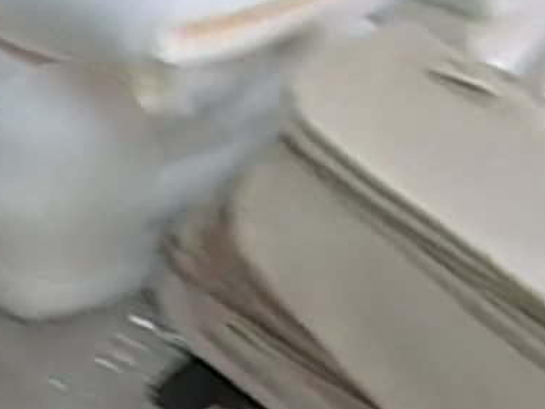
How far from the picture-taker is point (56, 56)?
2.989ft

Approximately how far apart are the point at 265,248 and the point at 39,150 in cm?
24.7

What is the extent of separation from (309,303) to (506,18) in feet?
2.157

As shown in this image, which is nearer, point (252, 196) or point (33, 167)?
point (252, 196)

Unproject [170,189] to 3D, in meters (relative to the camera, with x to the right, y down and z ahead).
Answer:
(-0.089, -0.013, 0.933)

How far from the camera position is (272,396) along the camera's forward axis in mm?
911

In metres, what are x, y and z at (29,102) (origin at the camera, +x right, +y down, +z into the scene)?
(-0.209, -0.087, 0.927)

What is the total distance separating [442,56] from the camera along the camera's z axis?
3.170 feet

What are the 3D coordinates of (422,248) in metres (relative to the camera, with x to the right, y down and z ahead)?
(0.107, 0.032, 0.775)

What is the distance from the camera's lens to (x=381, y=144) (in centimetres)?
92.4

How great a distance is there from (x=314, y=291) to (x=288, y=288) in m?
0.021

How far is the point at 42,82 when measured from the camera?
919mm

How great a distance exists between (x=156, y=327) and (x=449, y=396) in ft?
1.029

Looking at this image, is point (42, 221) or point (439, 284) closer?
point (439, 284)

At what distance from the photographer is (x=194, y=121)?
2.953 feet

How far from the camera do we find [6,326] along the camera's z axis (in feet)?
3.180

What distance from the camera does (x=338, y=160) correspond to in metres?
0.814

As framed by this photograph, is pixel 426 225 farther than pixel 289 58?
No

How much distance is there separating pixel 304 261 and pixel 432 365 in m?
0.122

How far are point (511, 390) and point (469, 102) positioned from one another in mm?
296

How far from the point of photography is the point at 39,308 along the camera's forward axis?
98.1 cm
